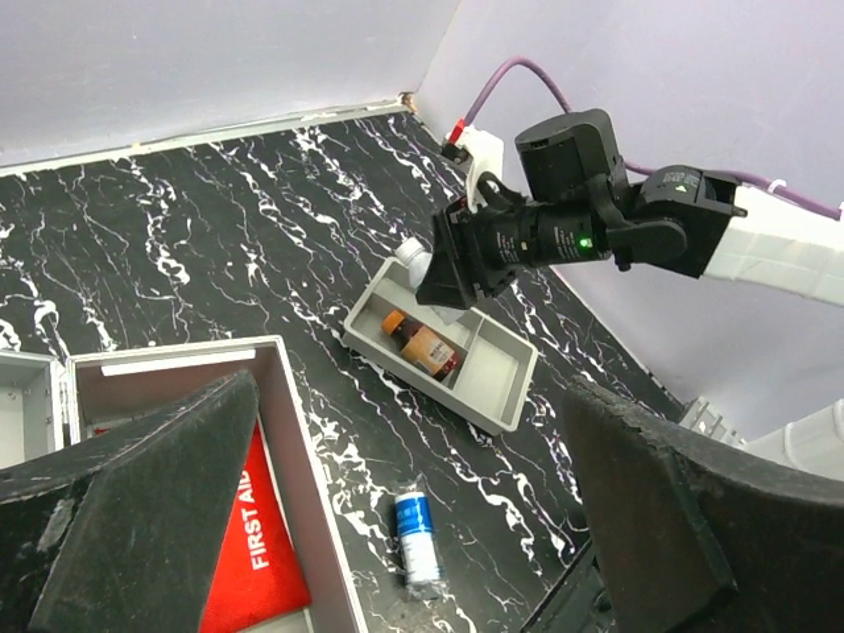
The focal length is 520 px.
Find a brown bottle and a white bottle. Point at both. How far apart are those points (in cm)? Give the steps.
Brown bottle: pixel (423, 348), depth ~ 60.1 cm
White bottle: pixel (412, 253), depth ~ 55.9 cm
Difference in the image plane ~ 10.6 cm
Depth difference = 60.1 - 55.9 = 4.2 cm
Distance = sqrt(difference in the image plane**2 + depth difference**2) = sqrt(10.6**2 + 4.2**2) = 11.4 cm
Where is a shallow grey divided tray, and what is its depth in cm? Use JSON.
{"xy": [484, 389], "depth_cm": 66.0}
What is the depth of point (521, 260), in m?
0.466
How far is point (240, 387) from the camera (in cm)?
13.7
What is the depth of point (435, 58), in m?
0.941
